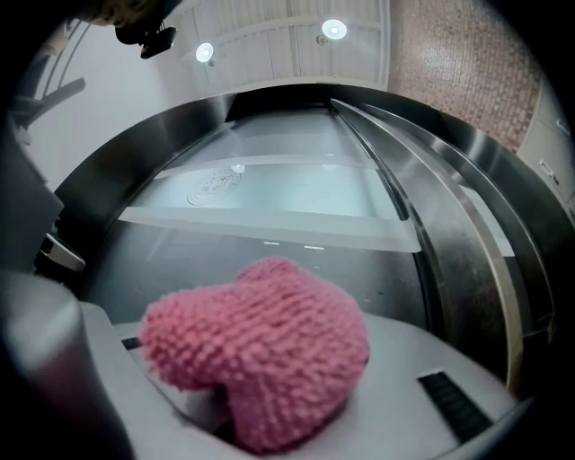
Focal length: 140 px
(1) Given 300 millimeters, is the point at column 308, row 254 nearer the camera than that? Return a boolean.
Solution: True
(2) camera to the slim steel bar at column 382, row 175 distance pls
Reply in plain English.
Solution: About 233 millimeters.
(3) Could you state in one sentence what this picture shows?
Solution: The picture shows a wide-angle view of a textured pink fabric item at a grey gripper, facing a dark, reflective surface with metallic borders in an indoor space.
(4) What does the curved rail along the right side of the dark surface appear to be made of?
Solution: Shiny metal
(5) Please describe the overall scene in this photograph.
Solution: A fuzzy pink cloth-like item is at the gripper in the foreground, in front of a dark, glossy surface bordered by metallic edges. A pale translucent band with a faint circular emblem crosses the surface. Beyond it are white walls, a light ceiling with round lamps, and a brownish-red textured area at the upper right.
